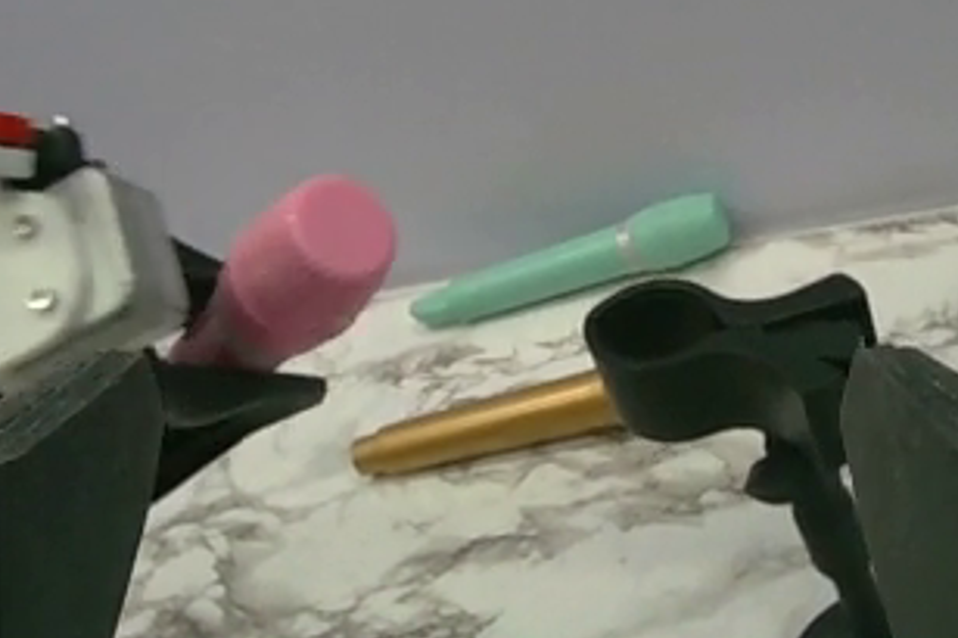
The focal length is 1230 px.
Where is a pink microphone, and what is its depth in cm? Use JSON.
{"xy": [309, 266], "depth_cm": 36.3}
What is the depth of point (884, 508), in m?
0.134
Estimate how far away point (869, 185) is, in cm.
78.7
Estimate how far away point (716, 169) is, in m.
0.810
